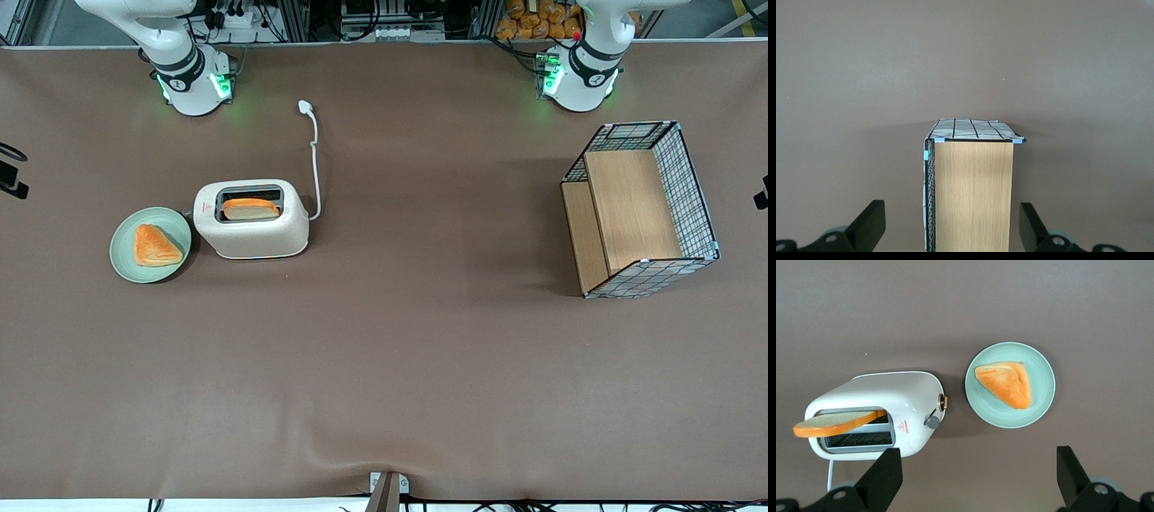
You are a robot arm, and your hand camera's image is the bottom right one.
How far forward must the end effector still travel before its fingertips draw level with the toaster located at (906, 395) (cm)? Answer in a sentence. To be level with the toaster located at (906, 395), the gripper must still advance 31.4 centimetres.
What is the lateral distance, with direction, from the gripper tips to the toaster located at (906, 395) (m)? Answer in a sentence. Laterally, the toaster located at (906, 395) lies away from the gripper tips by 0.157 metres to the left.
